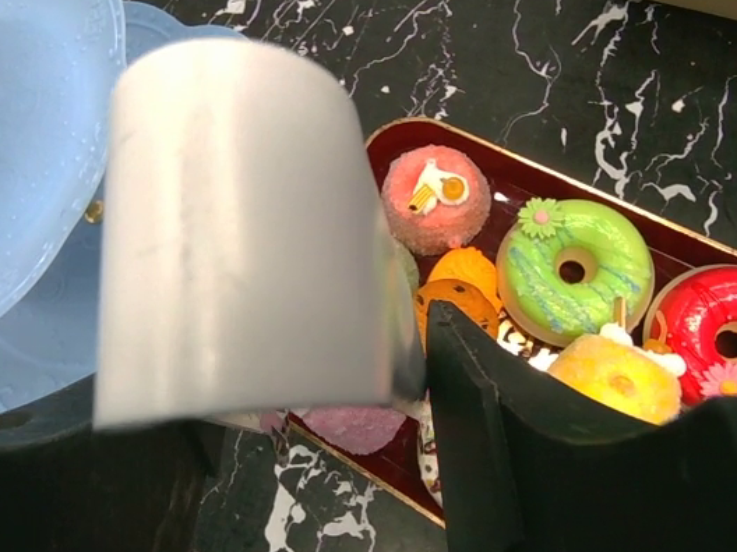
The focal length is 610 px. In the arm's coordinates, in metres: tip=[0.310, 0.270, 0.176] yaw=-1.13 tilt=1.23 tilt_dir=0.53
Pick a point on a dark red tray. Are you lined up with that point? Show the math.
Dark red tray: pixel (522, 180)
Where the gripper would land if it went straight down: (329, 313)
Error right in the image: about 0.059 m
Error up in the image: about 0.097 m
Image right, in the arm's axes = (cos(yaw), sin(yaw)) = (cos(-1.13), sin(-1.13)) = (0.427, -0.904)
Image up, in the arm's axes = (-sin(yaw), cos(yaw)) = (0.904, 0.427)
Move = error right * image right + error up * image up = 0.059 * (0.427, -0.904) + 0.097 * (0.904, 0.427) = (0.113, -0.012) m
Goal = tip + move = (0.310, 0.270) + (0.113, -0.012) = (0.423, 0.258) m
Distance to move = sqrt(0.113^2 + (-0.012)^2) = 0.114 m
Lined up (within 0.02 m)? 0.114 >= 0.02, so no
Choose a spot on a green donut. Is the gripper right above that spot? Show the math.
Green donut: pixel (571, 234)
Where the gripper would land if it went straight down: (329, 313)
Error right in the image: about 0.076 m
Error up in the image: about 0.060 m
Image right, in the arm's axes = (cos(yaw), sin(yaw)) = (cos(-1.13), sin(-1.13)) = (0.427, -0.904)
Image up, in the arm's axes = (-sin(yaw), cos(yaw)) = (0.904, 0.427)
Move = error right * image right + error up * image up = 0.076 * (0.427, -0.904) + 0.060 * (0.904, 0.427) = (0.087, -0.043) m
Goal = tip + move = (0.310, 0.270) + (0.087, -0.043) = (0.397, 0.227) m
Distance to move = sqrt(0.087^2 + (-0.043)^2) = 0.097 m
Lined up (within 0.02 m)? 0.097 >= 0.02, so no
